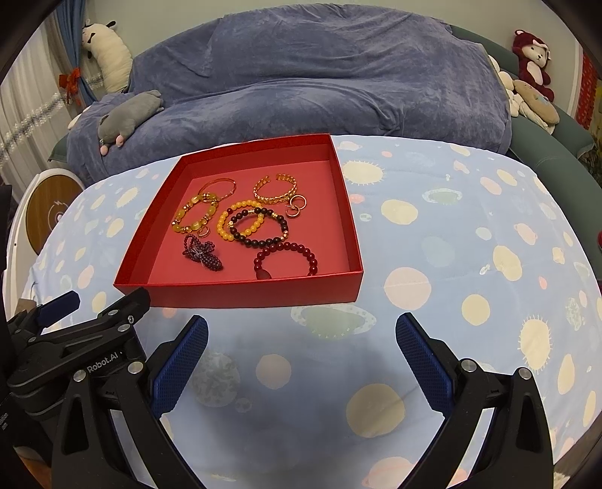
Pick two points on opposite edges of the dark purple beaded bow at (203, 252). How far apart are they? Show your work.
Real size ~ 2.6 cm
Opposite edges: (198, 262), (210, 241)
Size in pixels = sqrt((210 - 198)**2 + (262 - 241)**2) = 24 px
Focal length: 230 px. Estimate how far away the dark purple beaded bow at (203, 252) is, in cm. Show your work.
Distance from the camera = focal length * real size / size in pixels = 230 * 2.6 / 24 = 24.9 cm
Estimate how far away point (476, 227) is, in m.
0.241
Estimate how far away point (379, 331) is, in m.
0.186
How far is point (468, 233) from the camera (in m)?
0.237
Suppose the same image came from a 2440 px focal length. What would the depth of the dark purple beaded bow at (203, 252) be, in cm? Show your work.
Distance from the camera = focal length * real size / size in pixels = 2440 * 2.6 / 24 = 264.3 cm
